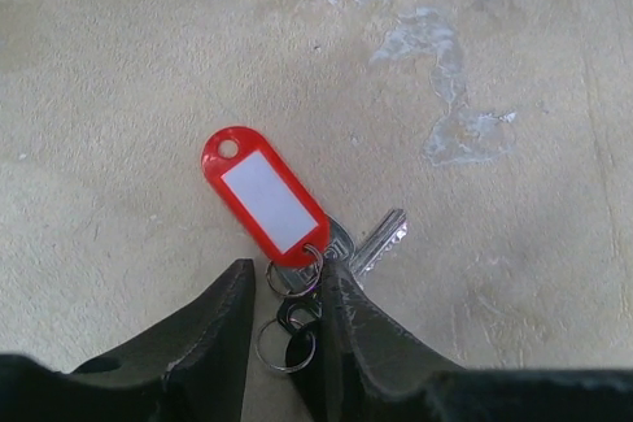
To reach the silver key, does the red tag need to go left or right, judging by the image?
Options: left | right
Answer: right
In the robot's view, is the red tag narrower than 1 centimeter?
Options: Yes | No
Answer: No
